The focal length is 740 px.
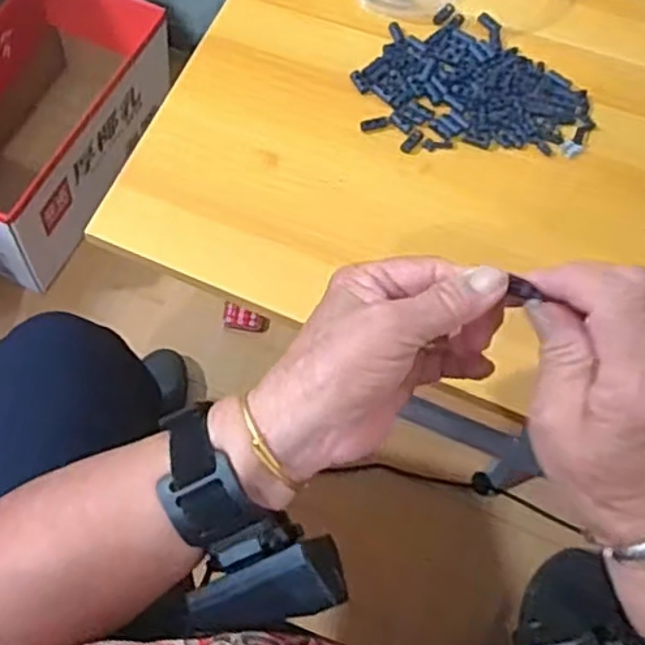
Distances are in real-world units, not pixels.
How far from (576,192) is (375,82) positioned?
153mm

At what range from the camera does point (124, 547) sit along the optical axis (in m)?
0.313

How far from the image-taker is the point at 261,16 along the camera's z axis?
0.553 m

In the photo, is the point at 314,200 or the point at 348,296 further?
the point at 314,200

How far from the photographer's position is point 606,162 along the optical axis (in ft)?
1.762

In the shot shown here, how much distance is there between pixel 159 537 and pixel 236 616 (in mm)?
47

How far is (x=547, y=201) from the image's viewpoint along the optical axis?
0.521m

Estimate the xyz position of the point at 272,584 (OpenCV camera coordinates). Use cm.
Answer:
(-2.4, 10.9, 32.0)

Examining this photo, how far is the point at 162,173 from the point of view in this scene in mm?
495

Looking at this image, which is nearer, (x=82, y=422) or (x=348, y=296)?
(x=348, y=296)

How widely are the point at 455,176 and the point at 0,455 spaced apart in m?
0.365

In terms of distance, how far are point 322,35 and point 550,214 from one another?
20.7 cm

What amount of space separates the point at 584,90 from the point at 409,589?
22.76 inches

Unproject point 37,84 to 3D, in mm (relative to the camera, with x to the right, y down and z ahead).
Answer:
(-442, -371, 1051)

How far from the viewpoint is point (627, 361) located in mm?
298

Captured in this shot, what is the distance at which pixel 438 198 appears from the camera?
515mm

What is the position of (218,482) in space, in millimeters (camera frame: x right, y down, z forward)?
(-46, 67, 311)

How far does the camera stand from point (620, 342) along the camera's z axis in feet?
0.983

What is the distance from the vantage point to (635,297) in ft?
0.999

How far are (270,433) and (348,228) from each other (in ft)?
0.719
